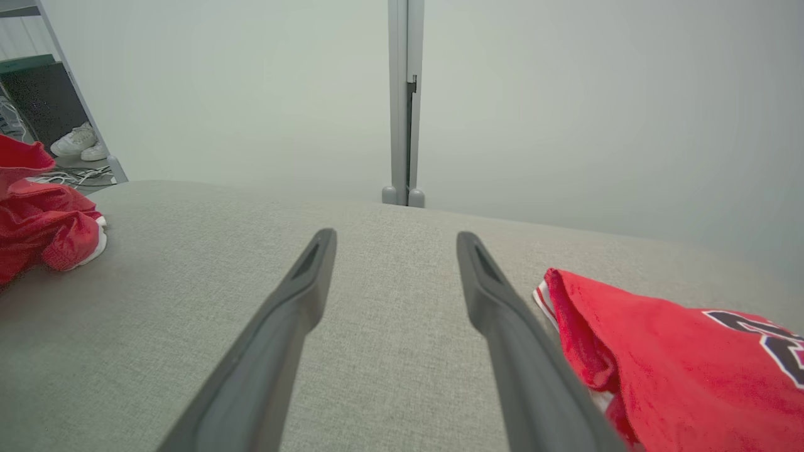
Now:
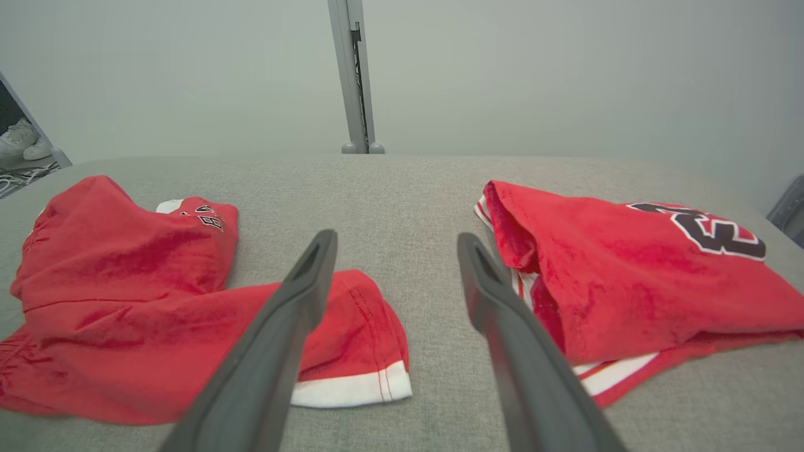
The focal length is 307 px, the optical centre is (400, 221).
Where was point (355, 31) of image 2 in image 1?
[412, 83]
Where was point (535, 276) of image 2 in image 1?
[609, 397]
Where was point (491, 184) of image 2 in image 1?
[556, 273]
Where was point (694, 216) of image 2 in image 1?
[786, 343]
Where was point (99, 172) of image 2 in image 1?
[152, 194]
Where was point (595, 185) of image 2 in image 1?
[661, 277]
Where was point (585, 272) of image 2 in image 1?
[672, 408]
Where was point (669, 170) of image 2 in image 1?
[741, 267]
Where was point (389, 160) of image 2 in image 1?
[436, 219]
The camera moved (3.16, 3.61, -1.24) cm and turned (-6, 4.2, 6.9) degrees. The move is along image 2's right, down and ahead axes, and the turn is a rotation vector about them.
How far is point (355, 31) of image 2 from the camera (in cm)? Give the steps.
Match in image 1: (412, 83)
Lens distortion: small
Corrected for the turn = (412, 83) rotated by (6, -4.2, -6.9) degrees = (370, 43)
Disparity in x = 370 - 355 = 15 px
Pixels from centre = 370 - 400 = -30 px
Depth = (focal length * move right - pixels from centre * move ahead) / disparity = (307 * 3.16 - (-30) * (-1.24)) / 15 = (970.12 - 37.2) / 15 = 932.92 / 15 = 62.2 cm
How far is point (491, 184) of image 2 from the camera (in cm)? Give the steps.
Match in image 1: (556, 273)
Lens distortion: small
Corrected for the turn = (556, 273) rotated by (6, -4.2, -6.9) degrees = (530, 222)
Disparity in x = 530 - 491 = 39 px
Pixels from centre = 530 - 400 = 130 px
Depth = (focal length * move right - pixels from centre * move ahead) / disparity = (307 * 3.16 - 130 * (-1.24)) / 39 = (970.12 - (-161.2)) / 39 = 1131.32 / 39 = 29.0 cm
